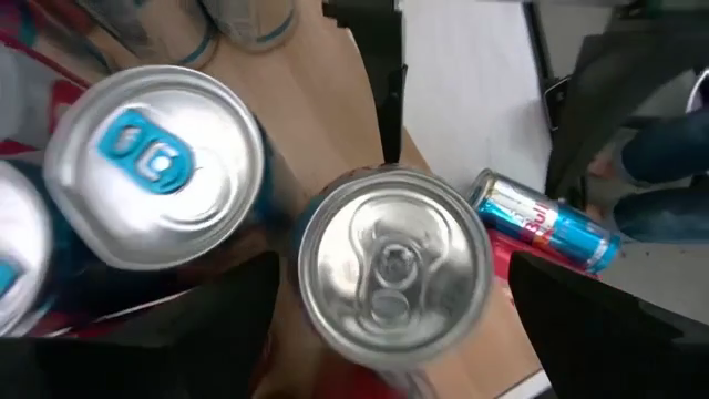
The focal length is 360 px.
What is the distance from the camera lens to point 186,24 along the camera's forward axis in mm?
196

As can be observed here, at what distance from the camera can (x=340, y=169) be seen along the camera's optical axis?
22.6 cm

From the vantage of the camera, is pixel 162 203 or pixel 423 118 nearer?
pixel 162 203

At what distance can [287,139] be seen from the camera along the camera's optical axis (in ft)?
0.746

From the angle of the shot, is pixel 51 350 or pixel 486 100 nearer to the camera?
pixel 51 350

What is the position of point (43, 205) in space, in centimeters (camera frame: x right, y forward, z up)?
(-7.9, 8.9, -0.1)

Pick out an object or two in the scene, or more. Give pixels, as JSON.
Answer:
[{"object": "upright silver can", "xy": [393, 266]}]

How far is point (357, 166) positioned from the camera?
0.742 ft

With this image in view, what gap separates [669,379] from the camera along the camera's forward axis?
0.056 meters

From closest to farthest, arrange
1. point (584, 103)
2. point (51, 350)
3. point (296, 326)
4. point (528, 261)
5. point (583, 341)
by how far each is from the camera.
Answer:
point (51, 350) < point (583, 341) < point (528, 261) < point (584, 103) < point (296, 326)

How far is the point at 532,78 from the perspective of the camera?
391 mm

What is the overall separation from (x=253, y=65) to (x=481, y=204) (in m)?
0.223

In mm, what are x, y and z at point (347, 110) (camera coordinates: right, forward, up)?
(-7, 230, 60)

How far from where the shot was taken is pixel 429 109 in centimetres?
38.4

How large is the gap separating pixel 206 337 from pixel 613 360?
0.077 meters

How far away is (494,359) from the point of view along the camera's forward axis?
214 millimetres

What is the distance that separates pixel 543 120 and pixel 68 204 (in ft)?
1.360

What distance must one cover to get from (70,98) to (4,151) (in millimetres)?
32
